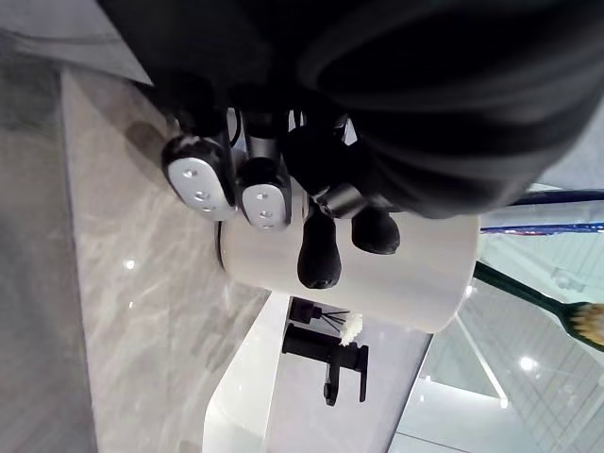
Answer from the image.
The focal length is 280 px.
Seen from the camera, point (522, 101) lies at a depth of 4.2 cm.
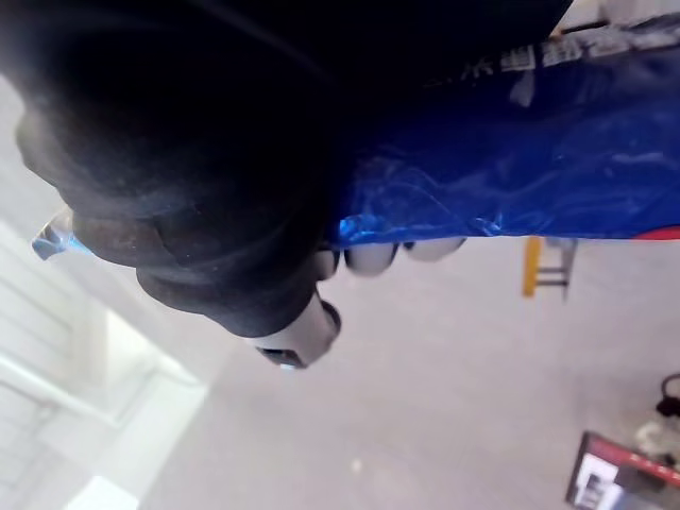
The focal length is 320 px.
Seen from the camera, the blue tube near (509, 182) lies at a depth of 7.0 cm.
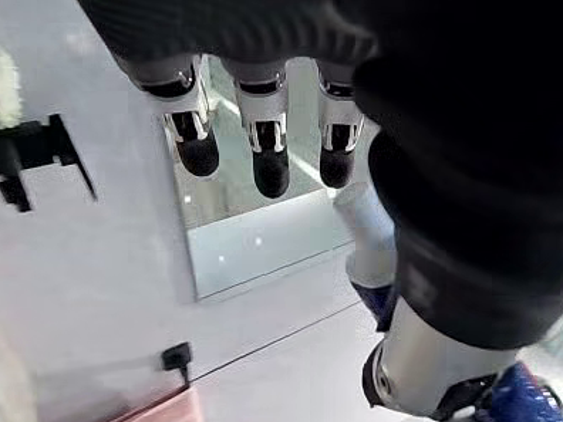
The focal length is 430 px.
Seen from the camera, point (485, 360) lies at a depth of 16.9 cm.
